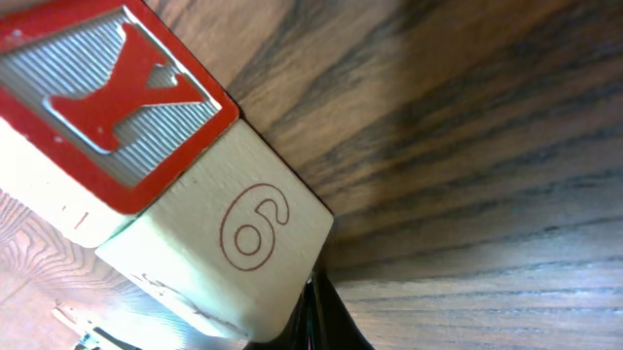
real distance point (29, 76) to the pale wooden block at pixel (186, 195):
26 mm.
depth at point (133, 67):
51 mm.
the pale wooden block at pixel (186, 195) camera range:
52 mm.
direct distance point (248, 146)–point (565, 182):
53 mm.
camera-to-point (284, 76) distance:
56 mm.
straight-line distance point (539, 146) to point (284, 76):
42 mm.
